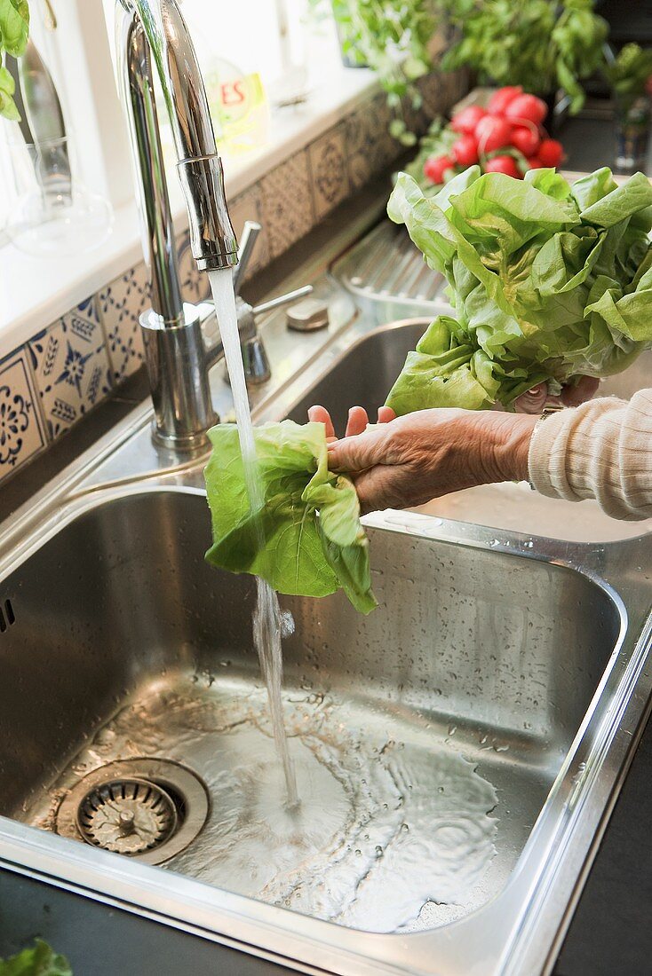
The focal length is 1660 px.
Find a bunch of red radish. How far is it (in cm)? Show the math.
Position in the image: (498, 137)
Endpoints: (425, 162), (542, 124)
Apparent span = √((542 − 425)² + (162 − 124)²) = 123 px
True span ≈ 11.8 cm
Depth = focal length × true span ÷ apparent span = 1660 × 11.8 ÷ 123 = 159.3 cm
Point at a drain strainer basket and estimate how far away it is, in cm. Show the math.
Position in the image: (137, 809)
Endpoints: (57, 815), (207, 806)
Apparent span = √((207 − 57)² + (815 − 806)²) = 150 px
True span ≈ 10.9 cm
Depth = focal length × true span ÷ apparent span = 1660 × 10.9 ÷ 150 = 120.6 cm
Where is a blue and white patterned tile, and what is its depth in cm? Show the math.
Position in the image: (70, 367)
Endpoints: (54, 439), (87, 299)
Apparent span = √((87 − 54)² + (439 − 299)²) = 144 px
True span ≈ 11.5 cm
Depth = focal length × true span ÷ apparent span = 1660 × 11.5 ÷ 144 = 132.6 cm
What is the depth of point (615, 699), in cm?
104.7
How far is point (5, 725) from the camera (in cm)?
118.5
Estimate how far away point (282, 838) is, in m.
1.171
